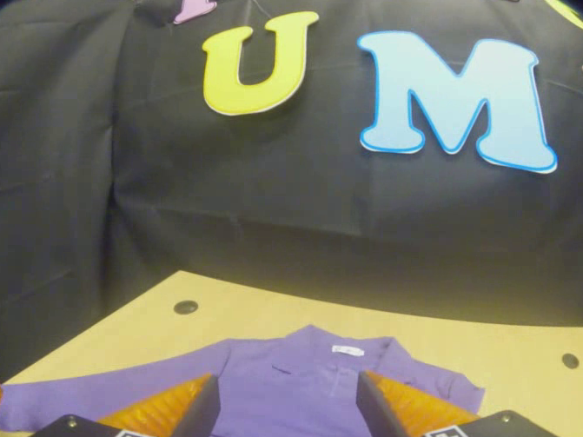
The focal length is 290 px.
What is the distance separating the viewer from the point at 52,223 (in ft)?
2.290

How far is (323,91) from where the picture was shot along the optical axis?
488mm

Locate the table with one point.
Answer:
[512,367]

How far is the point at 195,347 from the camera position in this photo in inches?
16.02

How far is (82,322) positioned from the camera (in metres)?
0.776

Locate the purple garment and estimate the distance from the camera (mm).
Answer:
(286,419), 251 mm

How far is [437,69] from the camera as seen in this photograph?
0.379 metres

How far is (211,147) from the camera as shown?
2.015 feet

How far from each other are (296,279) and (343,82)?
0.473 meters

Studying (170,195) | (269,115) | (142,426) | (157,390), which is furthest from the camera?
(170,195)

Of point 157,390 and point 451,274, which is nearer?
point 157,390

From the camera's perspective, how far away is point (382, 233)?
0.496m

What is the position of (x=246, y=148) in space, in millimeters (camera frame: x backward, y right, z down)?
(-579, -95, -173)

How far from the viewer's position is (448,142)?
0.406 meters

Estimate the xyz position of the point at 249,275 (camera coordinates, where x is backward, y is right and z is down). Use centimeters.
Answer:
(-64.2, -9.9, 15.3)

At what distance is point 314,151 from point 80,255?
0.868 meters

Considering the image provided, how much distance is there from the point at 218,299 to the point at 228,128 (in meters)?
0.432

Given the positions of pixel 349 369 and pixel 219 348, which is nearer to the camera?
pixel 349 369

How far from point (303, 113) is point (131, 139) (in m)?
0.562
